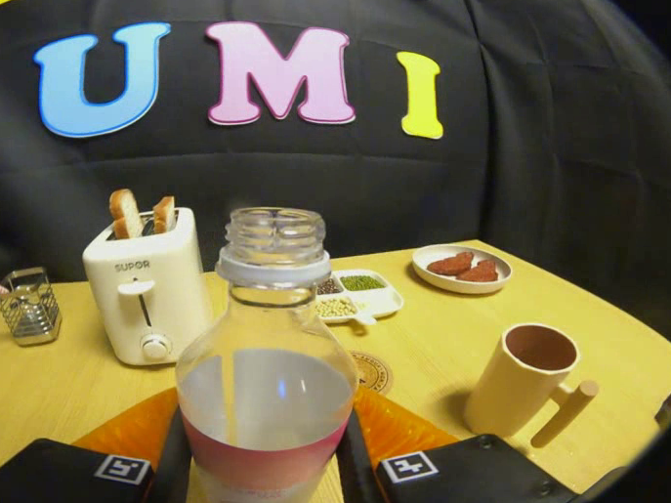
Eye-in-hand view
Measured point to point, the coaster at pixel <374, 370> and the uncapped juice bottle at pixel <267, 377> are 27.4 cm apart.
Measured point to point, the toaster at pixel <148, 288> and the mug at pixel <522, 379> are 33.3 cm apart.
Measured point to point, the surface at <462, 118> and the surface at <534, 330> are 89.7 cm apart.
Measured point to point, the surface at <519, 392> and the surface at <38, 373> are 49.4 cm apart.
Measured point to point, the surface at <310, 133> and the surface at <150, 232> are 47.3 cm apart.
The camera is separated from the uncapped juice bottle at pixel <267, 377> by 8.6 cm.
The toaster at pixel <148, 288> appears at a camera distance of 25.3 cm.
